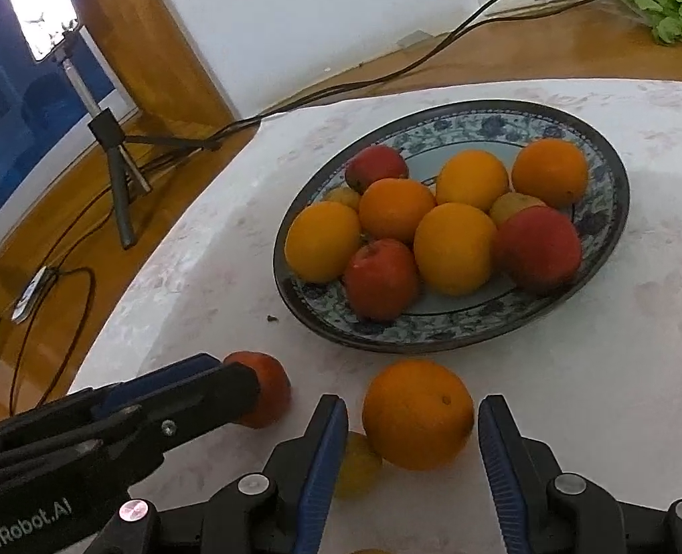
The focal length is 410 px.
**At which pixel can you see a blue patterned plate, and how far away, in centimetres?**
(606, 227), 13.7 centimeters

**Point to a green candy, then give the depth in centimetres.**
I don't see a green candy.

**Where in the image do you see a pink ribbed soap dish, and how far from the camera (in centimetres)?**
I don't see any pink ribbed soap dish in this image.

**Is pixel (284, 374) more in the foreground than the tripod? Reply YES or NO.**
YES.

